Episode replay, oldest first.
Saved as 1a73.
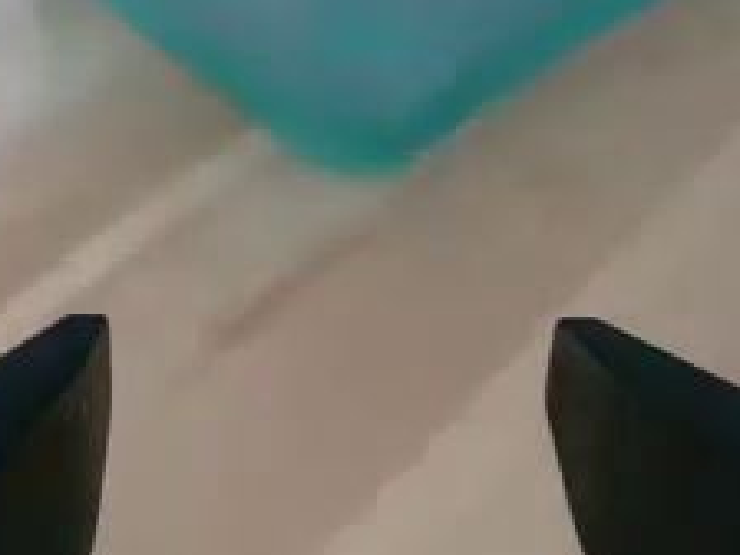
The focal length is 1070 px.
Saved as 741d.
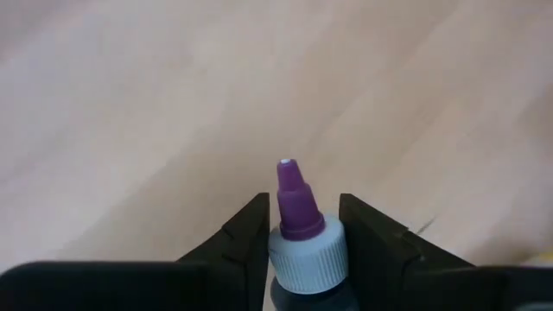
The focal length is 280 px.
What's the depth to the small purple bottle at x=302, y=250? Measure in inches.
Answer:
3.2
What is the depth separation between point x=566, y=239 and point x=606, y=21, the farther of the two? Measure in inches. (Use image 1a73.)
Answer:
1.9
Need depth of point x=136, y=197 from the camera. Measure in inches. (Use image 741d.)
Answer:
6.0
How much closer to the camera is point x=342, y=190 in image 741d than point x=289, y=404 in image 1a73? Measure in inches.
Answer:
1.9
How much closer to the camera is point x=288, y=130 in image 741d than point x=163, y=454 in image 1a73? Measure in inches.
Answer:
1.9
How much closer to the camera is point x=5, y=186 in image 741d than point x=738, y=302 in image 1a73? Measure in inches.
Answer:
4.5
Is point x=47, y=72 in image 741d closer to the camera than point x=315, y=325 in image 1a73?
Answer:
yep
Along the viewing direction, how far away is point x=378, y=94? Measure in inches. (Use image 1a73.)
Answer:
9.8
